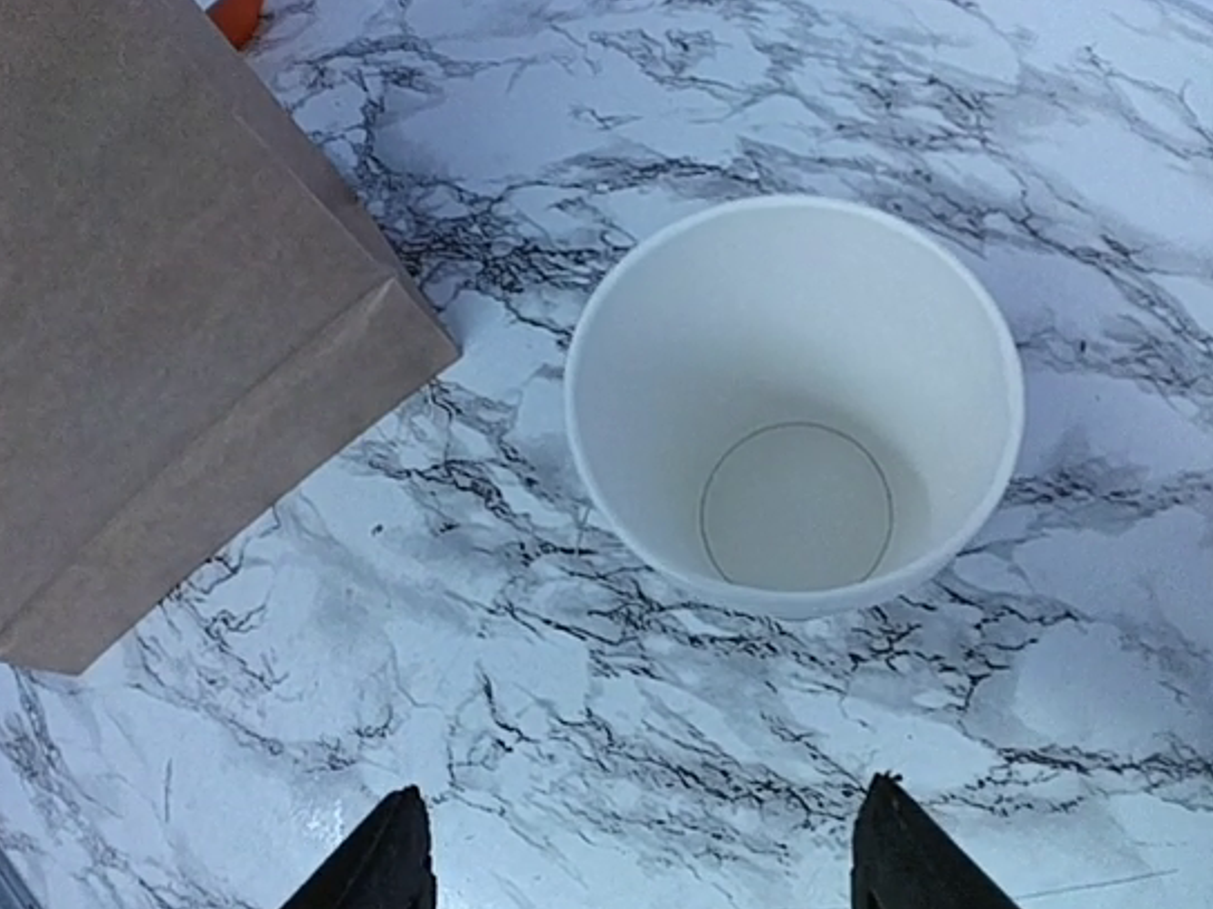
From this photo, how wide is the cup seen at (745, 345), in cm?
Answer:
8.8 cm
